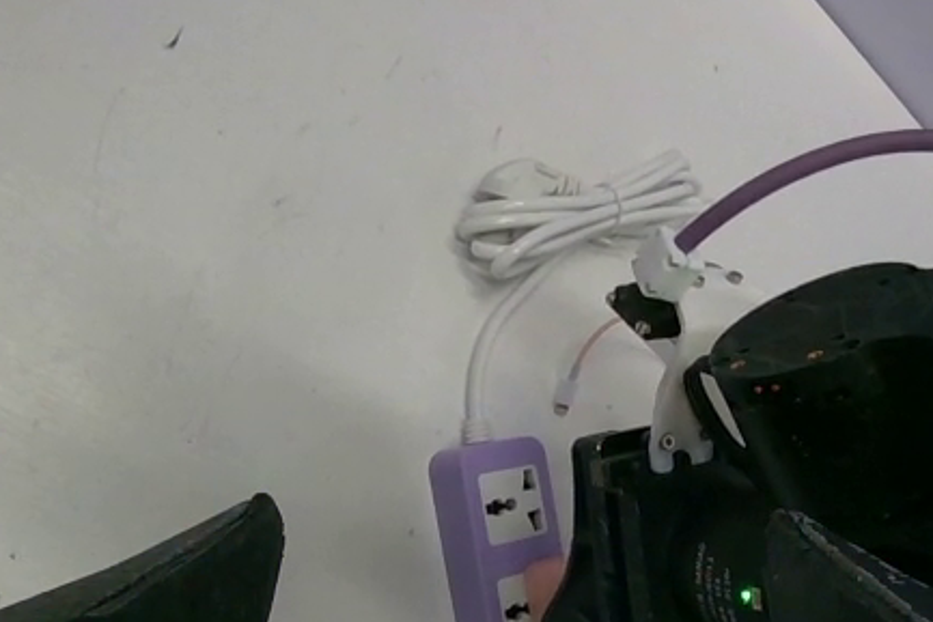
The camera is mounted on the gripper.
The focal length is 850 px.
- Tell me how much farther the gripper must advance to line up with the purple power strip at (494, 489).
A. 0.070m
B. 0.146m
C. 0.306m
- B
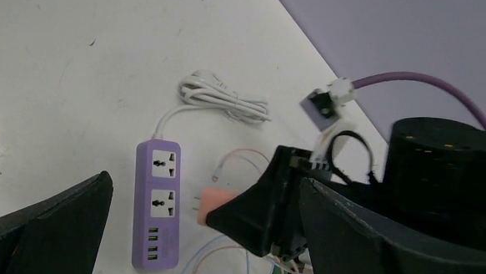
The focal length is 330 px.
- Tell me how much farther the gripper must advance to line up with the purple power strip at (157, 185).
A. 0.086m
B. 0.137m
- B
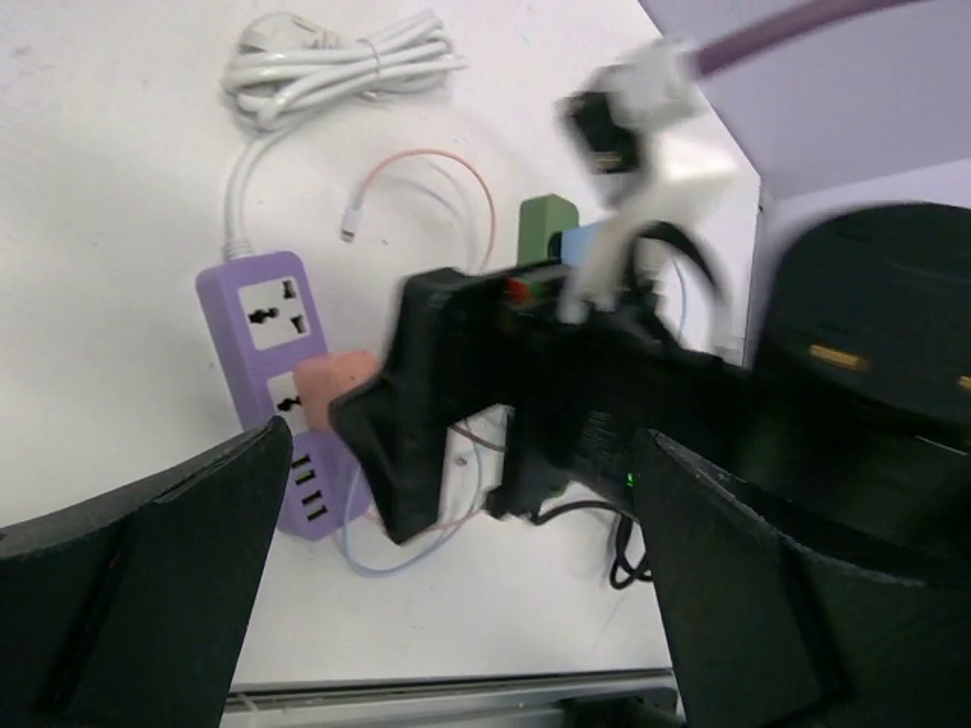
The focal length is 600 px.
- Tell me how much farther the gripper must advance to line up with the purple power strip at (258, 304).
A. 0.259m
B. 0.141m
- B
